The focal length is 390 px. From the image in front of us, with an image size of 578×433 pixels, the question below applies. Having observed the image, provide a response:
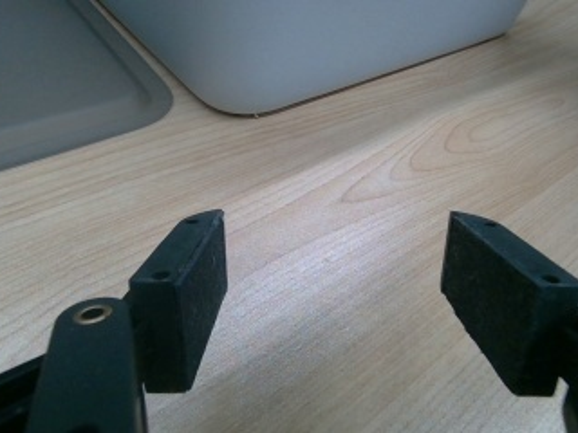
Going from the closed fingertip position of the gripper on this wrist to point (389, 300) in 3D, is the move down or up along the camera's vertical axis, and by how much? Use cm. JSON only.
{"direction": "down", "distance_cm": 2.3}

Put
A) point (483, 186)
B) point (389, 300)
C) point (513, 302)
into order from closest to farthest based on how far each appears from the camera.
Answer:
point (513, 302), point (389, 300), point (483, 186)

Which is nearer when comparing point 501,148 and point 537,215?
point 537,215

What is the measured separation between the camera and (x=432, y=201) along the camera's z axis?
0.18m

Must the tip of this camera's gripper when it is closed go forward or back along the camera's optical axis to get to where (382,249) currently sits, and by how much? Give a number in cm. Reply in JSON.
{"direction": "forward", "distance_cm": 4.4}

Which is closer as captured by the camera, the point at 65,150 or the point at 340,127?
the point at 65,150

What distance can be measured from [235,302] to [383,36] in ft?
0.57

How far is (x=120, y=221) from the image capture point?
0.15 metres

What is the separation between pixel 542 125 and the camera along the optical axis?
238mm

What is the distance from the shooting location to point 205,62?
0.18 metres

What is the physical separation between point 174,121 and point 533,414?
18.7 cm

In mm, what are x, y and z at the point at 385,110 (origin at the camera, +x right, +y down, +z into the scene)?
(56, -61, 225)

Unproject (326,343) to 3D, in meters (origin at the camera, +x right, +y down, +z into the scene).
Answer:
(0.012, 0.042, 0.128)

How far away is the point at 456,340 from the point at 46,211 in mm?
156

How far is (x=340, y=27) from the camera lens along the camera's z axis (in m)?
0.19

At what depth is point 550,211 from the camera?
0.607 ft

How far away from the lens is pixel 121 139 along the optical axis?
0.591ft

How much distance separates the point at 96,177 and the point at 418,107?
179 mm

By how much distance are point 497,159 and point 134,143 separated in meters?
0.18

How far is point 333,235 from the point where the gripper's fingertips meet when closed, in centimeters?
4.6

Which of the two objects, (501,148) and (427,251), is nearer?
(427,251)

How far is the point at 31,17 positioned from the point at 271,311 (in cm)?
23.6

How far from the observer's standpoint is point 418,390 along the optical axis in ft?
0.40

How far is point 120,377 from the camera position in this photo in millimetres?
52

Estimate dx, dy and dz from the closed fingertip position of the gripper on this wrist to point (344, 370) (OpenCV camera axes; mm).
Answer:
(5, 41, 10)

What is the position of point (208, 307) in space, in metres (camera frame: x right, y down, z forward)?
(-0.017, 0.020, 0.085)

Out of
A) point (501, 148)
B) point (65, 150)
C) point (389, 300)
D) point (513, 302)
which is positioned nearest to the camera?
point (513, 302)
